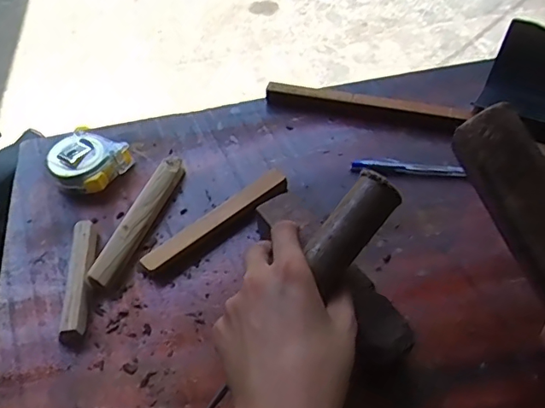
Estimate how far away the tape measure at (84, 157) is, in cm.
51.3
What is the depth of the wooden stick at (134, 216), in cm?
47.0
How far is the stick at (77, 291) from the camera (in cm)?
43.7
